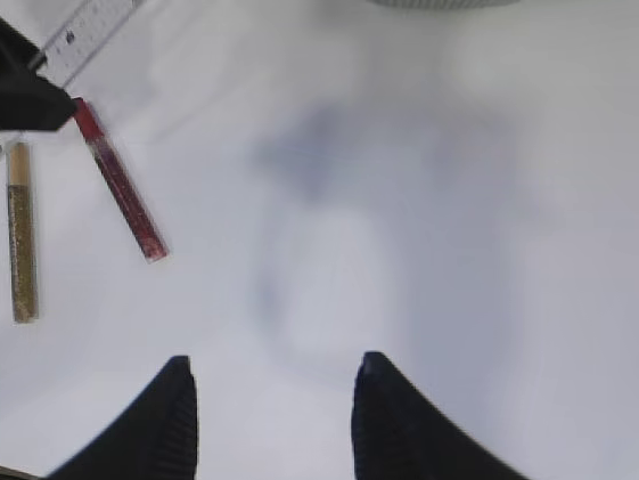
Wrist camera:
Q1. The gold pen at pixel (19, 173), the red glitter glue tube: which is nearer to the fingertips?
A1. red glitter glue tube

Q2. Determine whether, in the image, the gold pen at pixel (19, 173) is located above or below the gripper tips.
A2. above

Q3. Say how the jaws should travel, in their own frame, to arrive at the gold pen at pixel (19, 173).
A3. left: 174 mm; down: 42 mm; forward: 294 mm

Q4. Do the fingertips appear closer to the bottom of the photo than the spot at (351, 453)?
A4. no

